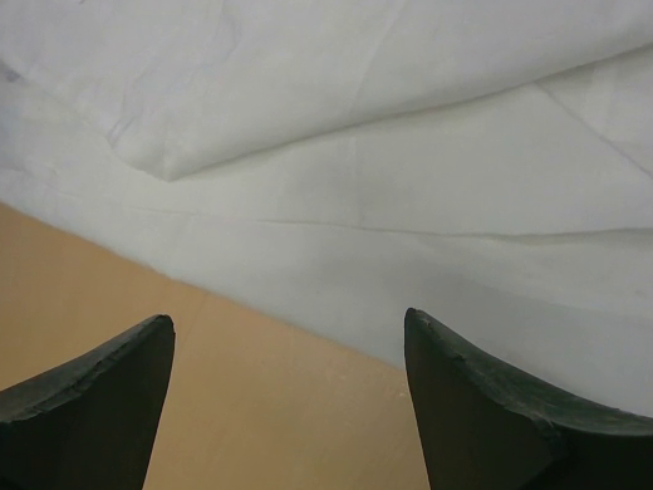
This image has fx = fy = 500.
Camera distance of point (516, 6), in cm? Format: JSON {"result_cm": 21.2}
Camera distance of point (254, 174), in cm? Format: JSON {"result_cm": 26.9}
Camera distance of point (119, 9), in cm? Format: JSON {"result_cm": 32.2}
Camera distance of point (619, 204), in cm? Format: JSON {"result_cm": 19.4}
Camera distance of point (516, 268), in cm? Format: JSON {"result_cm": 21.0}
Camera distance of point (524, 236), in cm? Format: JSON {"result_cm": 21.1}
How far from the camera would you say point (69, 43) is, in cm? Format: JSON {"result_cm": 33.3}
